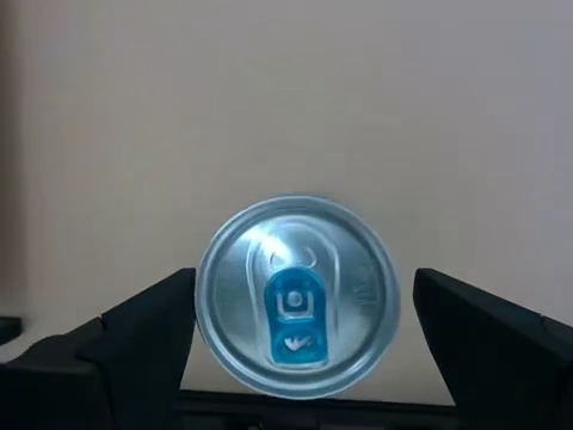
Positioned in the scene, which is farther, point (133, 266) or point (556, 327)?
point (133, 266)

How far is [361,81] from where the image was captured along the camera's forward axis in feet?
0.769

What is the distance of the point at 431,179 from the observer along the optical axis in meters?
0.234

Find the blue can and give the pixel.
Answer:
(296, 296)

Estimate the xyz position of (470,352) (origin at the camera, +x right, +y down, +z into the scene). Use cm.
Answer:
(3.9, 2.9, 8.3)

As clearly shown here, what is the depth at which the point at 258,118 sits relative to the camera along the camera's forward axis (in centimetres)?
23.2

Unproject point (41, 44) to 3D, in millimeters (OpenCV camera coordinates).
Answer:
(-152, -105, 231)

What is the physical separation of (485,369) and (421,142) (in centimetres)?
17.7

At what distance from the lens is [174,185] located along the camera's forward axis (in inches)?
9.10

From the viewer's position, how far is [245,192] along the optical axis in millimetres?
230

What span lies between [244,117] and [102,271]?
5.04 inches

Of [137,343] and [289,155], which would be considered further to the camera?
[289,155]

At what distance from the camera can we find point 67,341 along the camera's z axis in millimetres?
63

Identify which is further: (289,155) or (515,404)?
(289,155)

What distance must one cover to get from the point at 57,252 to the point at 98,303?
0.041m

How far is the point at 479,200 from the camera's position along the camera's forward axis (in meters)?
0.234

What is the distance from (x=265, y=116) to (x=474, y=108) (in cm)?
12.5

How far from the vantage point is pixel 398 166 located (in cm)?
23.3
